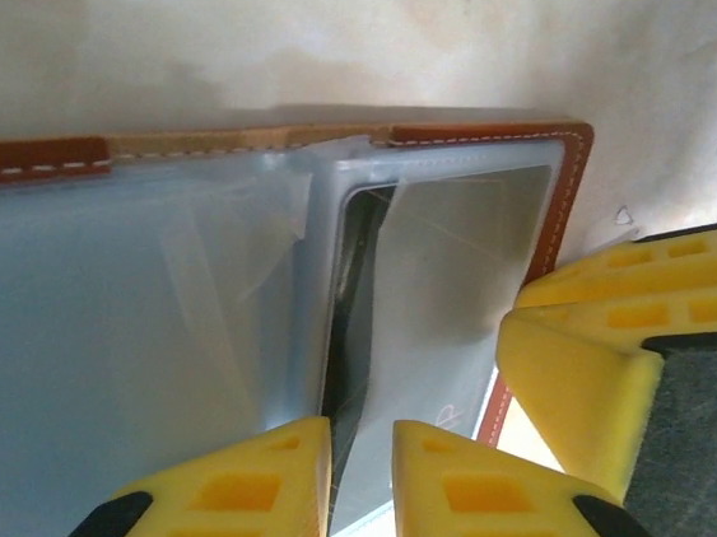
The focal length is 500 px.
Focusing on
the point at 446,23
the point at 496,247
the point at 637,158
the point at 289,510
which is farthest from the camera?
the point at 637,158

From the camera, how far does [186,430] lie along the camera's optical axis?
8.5 cm

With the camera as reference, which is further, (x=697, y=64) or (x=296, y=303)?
(x=697, y=64)

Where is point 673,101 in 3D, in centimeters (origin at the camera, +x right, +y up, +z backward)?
(8.5, 4.5, -13.2)

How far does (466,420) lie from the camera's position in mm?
140

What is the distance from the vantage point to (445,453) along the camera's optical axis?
0.08 metres

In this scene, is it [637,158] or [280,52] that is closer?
[280,52]

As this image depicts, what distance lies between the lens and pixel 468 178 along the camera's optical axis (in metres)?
0.09

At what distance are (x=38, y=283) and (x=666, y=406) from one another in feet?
0.30

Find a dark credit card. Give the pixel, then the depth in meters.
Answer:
(345, 332), 0.093 meters

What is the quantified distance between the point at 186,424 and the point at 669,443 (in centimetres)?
7.9

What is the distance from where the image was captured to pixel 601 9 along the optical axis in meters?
0.10

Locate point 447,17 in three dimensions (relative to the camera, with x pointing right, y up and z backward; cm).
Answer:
(1.5, 4.1, -8.1)

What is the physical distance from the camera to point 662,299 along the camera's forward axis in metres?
0.09

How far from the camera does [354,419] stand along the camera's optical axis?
0.11m

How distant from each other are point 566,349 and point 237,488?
0.06m

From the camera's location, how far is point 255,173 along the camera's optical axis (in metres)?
0.07

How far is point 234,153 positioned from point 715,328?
0.08 meters
